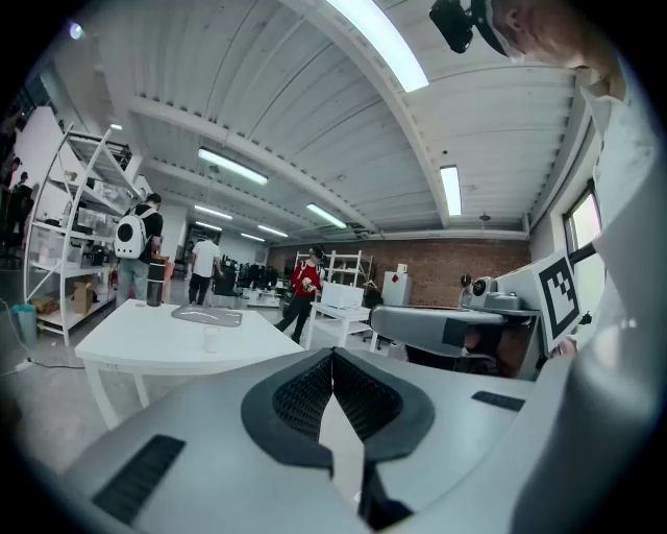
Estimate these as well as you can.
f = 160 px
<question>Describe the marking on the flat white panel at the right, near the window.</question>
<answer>A black-and-white square marker pattern</answer>
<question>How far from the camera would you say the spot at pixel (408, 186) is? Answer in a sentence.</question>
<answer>The distance between the camera and the spot at pixel (408, 186) comes out to 2.53 meters.</answer>
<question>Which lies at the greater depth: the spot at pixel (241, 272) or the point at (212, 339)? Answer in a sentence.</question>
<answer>For the spot at pixel (241, 272) versus the point at (212, 339), the deeper object is the spot at pixel (241, 272).</answer>
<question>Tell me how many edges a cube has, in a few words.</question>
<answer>Twelve edges</answer>
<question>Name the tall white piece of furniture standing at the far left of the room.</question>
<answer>A shelving unit</answer>
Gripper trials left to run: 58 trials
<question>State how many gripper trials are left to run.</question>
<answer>58 trials</answer>
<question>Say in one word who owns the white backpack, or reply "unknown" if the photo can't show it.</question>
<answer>Unknown</answer>
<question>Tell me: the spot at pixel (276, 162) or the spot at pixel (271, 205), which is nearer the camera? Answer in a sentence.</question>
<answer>In the depth comparison of the spot at pixel (276, 162) and the spot at pixel (271, 205), the closer one is the spot at pixel (276, 162).</answer>
